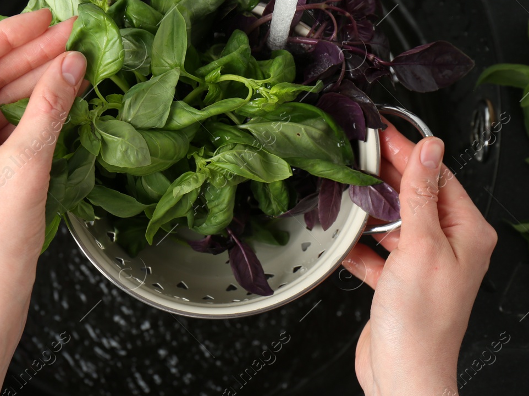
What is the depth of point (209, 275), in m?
0.504
